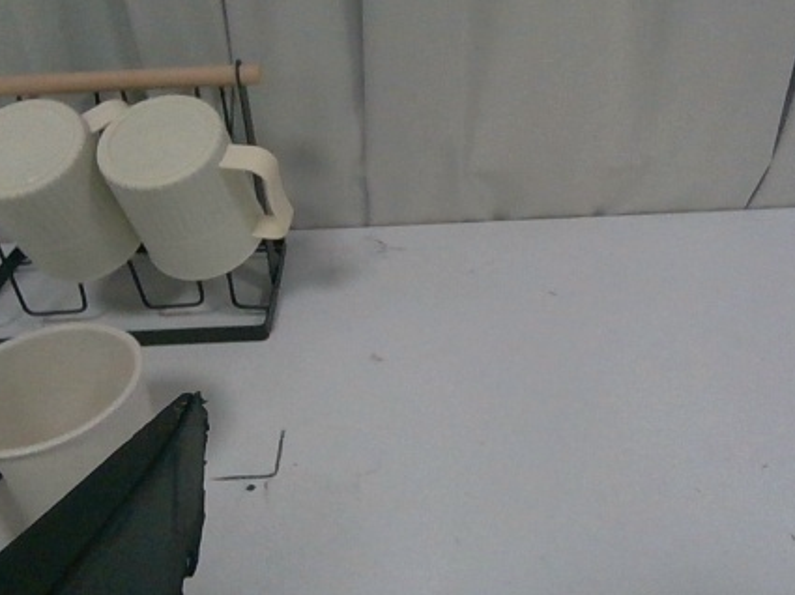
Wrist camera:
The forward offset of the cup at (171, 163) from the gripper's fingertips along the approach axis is 30.8cm.
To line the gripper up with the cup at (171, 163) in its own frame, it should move 15.0cm left and 10.9cm down.
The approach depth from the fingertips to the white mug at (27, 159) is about 30.7cm.
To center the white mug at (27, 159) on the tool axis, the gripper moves 23.2cm left and 10.7cm down.
